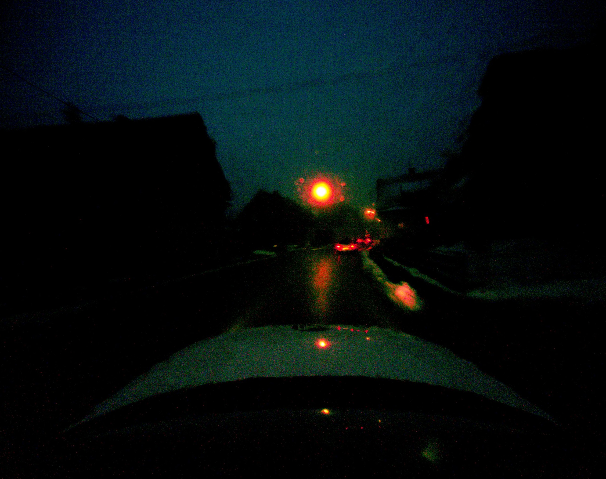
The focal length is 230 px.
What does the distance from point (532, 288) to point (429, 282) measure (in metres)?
2.34

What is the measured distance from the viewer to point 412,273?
8635mm

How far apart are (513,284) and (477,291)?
734 mm

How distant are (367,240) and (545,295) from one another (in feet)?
92.4

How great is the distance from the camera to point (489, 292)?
502 cm

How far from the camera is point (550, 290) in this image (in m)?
4.85

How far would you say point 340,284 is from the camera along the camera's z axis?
24.8 ft

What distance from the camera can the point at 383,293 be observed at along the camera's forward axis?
587 centimetres

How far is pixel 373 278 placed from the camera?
26.0 feet

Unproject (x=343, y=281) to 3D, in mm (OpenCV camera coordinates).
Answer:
(1306, 1539, 8276)

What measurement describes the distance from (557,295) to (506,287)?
917mm

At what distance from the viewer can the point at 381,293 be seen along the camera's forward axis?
6118 mm

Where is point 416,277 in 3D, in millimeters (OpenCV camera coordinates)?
(3827, 1346, 7957)

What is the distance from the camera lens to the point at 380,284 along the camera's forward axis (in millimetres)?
6773

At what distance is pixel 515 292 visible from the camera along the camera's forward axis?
484 cm

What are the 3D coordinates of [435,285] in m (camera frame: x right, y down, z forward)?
(3.67, 1.34, 6.47)
